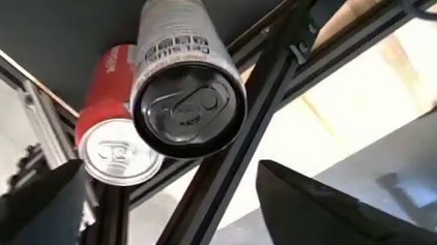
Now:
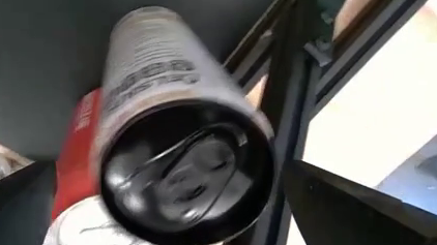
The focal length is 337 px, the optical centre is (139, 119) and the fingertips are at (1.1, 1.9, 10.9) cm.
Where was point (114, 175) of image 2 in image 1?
[145, 99]
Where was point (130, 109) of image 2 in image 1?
[165, 60]
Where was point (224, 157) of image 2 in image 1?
[215, 103]
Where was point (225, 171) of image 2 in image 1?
[213, 111]
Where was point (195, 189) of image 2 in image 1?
[193, 119]
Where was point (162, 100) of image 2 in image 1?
[186, 59]
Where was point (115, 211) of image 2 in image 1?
[138, 125]
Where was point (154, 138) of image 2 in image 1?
[175, 82]
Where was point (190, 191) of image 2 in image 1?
[189, 120]
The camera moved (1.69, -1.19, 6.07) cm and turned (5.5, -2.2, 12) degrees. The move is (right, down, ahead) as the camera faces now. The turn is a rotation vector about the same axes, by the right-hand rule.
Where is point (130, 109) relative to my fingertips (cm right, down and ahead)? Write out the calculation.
Match in image 1: (165, 60)
Lens distortion: small
With the camera's turn undone = (165, 60) rotated by (-5.5, 2.2, -12) degrees = (168, 87)
Parallax in x = 168 - 130 = 38 px
Pixels from centre = 168 - 139 = 29 px
Depth = (focal length * move right - pixels from centre * move ahead) / parallax = (337 * 1.69 - 29 * 6.07) / 38 = (569.53 - 176.03) / 38 = 393.5 / 38 = 10.4 cm
Right of the camera = (x - centre x) * depth / focal length = (130 - 139) * 10.4 / 337 = -0.3 cm
Down from the camera = (y - centre y) * depth / focal length = (109 - 119) * 10.4 / 337 = -0.3 cm
From the fingertips = (right, down, depth) - fingertips = (-0.3, -0.3, 10.4) - (1.1, 1.9, 10.9) = (-1.4, -2.2, -0.5) cm
Would the fingertips close on that exact spot? no
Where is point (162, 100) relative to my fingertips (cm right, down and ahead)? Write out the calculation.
Match in image 1: (186, 59)
Lens distortion: small
With the camera's turn undone = (186, 59) rotated by (-5.5, 2.2, -12) degrees = (188, 82)
Parallax in x = 188 - 162 = 26 px
Pixels from centre = 188 - 139 = 49 px
Depth = (focal length * move right - pixels from centre * move ahead) / parallax = (337 * 1.69 - 49 * 6.07) / 26 = (569.53 - 297.43) / 26 = 272.1 / 26 = 10.5 cm
Right of the camera = (x - centre x) * depth / focal length = (162 - 139) * 10.5 / 337 = 0.7 cm
Down from the camera = (y - centre y) * depth / focal length = (100 - 119) * 10.5 / 337 = -0.6 cm
From the fingertips = (right, down, depth) - fingertips = (0.7, -0.6, 10.5) - (1.1, 1.9, 10.9) = (-0.4, -2.5, -0.4) cm
Would the fingertips close on that exact spot? no
